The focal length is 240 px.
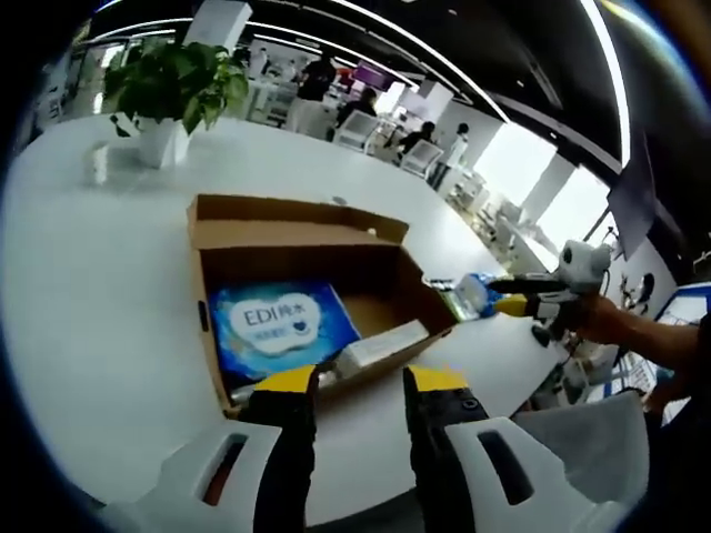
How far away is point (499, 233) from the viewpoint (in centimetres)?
340.9

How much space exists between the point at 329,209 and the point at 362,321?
22.7 centimetres

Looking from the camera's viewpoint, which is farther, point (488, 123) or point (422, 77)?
point (422, 77)

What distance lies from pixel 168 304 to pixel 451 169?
4157mm

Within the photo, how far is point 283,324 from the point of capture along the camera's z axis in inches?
9.76

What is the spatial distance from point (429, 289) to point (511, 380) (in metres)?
0.308

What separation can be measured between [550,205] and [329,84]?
14.697ft

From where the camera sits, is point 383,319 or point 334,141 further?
point 334,141

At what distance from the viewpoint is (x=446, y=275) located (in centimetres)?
55.6

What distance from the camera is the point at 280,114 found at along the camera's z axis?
7.959 ft

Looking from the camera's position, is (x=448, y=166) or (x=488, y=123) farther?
(x=488, y=123)

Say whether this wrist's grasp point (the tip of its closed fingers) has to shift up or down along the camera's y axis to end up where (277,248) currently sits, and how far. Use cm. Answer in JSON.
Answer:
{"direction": "up", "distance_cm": 7.0}

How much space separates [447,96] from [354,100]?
472.9cm

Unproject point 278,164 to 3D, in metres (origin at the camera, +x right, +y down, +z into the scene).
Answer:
(-0.241, -0.285, 0.592)

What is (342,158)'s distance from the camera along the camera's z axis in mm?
877

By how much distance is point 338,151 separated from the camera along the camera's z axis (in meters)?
0.931

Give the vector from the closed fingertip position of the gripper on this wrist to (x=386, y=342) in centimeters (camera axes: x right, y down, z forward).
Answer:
(2.7, 3.4, 12.5)

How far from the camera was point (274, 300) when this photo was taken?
265mm

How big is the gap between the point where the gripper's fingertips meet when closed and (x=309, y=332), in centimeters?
14.8

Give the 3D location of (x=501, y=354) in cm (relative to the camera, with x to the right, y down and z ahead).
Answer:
(30.7, 19.8, 43.1)

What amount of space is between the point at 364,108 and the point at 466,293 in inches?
104.23

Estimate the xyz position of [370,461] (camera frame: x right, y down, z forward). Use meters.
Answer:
(0.008, 0.217, 0.194)

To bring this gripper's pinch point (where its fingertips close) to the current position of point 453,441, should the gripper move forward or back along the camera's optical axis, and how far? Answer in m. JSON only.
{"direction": "back", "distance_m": 0.073}

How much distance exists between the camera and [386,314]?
14.49 inches

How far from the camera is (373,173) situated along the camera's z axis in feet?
2.930

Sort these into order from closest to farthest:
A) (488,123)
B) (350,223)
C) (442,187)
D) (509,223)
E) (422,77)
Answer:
1. (350,223)
2. (509,223)
3. (442,187)
4. (488,123)
5. (422,77)

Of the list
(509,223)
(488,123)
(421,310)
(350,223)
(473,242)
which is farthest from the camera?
(488,123)
